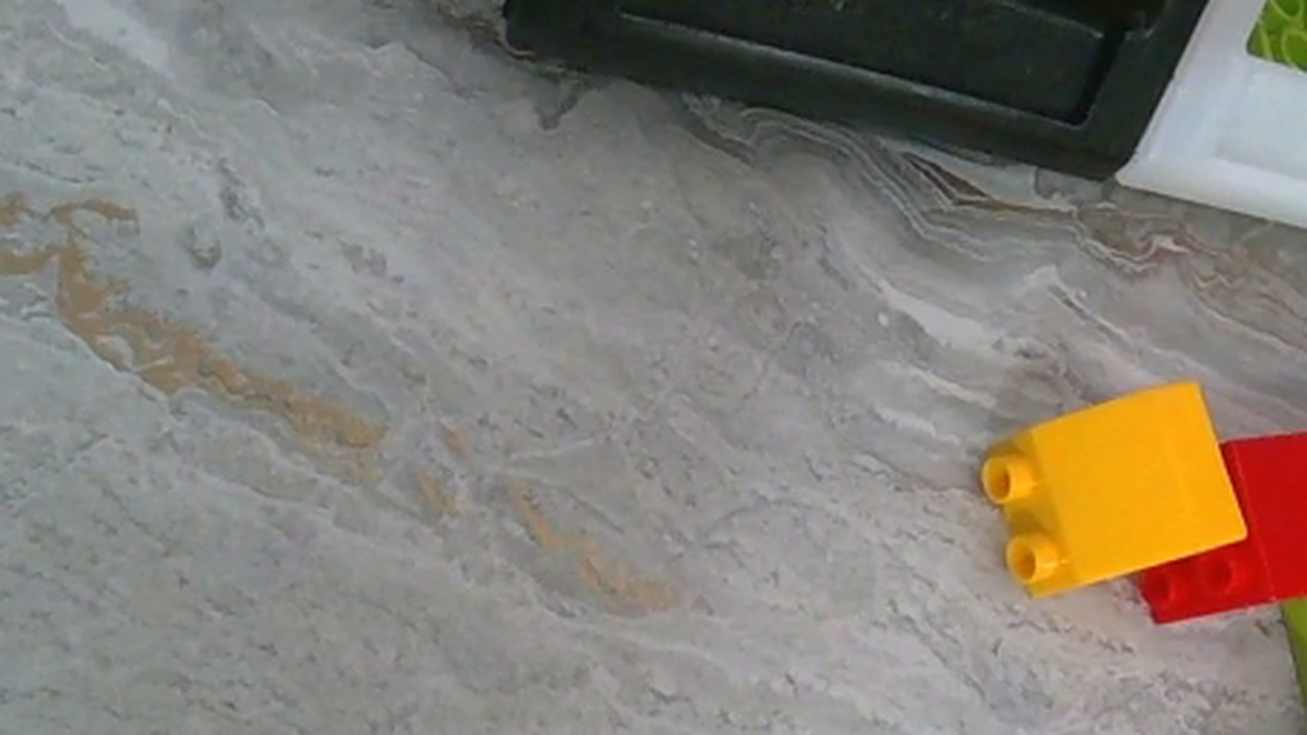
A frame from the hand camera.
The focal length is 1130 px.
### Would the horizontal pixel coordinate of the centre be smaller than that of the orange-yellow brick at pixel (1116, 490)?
Yes

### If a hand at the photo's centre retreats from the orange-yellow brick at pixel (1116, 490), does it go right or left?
Left

